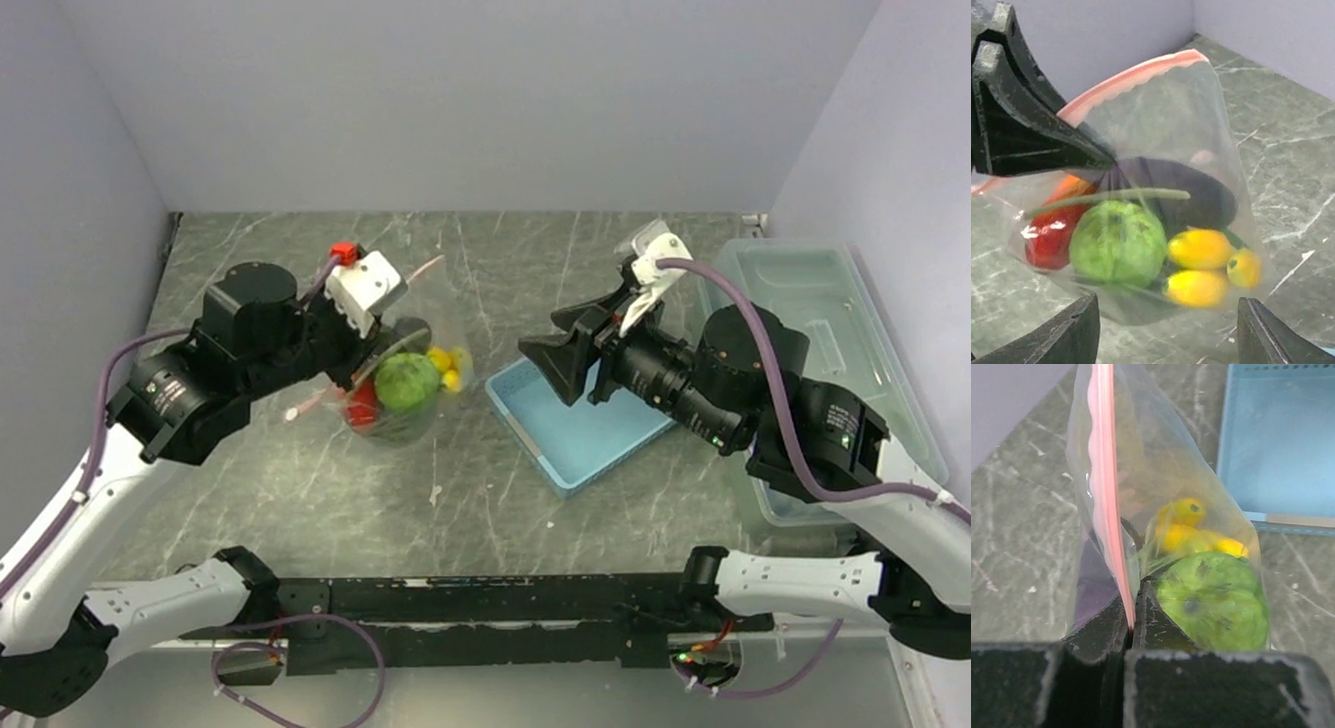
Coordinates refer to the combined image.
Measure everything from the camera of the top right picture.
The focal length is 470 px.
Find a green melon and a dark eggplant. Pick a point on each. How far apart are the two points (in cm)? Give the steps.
Green melon: pixel (1119, 244), depth ≈ 33.8 cm
Dark eggplant: pixel (1209, 200), depth ≈ 36.2 cm
Difference across the image ≈ 7.4 cm
Depth difference = 36.2 - 33.8 = 2.4 cm
Distance = sqrt(difference across the image^2 + depth difference^2) = sqrt(7.4^2 + 2.4^2) = 7.8 cm
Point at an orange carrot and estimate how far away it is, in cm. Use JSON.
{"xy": [1068, 188], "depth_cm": 35.6}
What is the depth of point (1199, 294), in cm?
37.5
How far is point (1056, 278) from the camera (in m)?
0.37
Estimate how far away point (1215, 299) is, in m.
0.39
